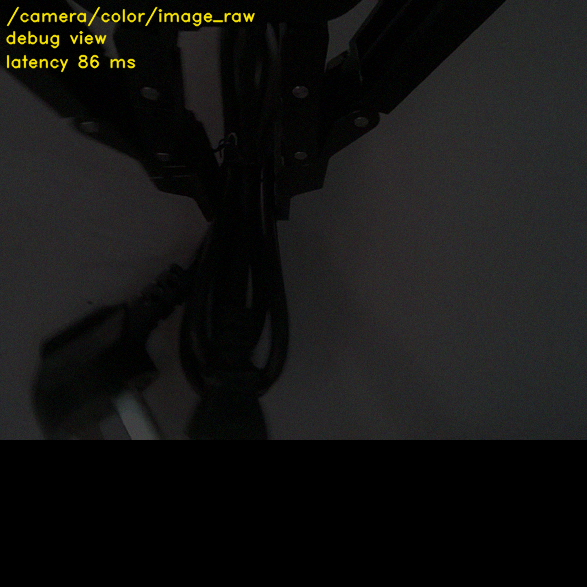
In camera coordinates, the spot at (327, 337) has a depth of 6.9 in.
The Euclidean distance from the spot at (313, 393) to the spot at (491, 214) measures 5.6 in.
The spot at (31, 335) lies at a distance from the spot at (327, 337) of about 4.5 in.
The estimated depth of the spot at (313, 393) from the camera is 6.6 in.
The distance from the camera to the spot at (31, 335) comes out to 5.2 in.
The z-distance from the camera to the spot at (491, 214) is 9.1 in.
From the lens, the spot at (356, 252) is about 7.6 in away.
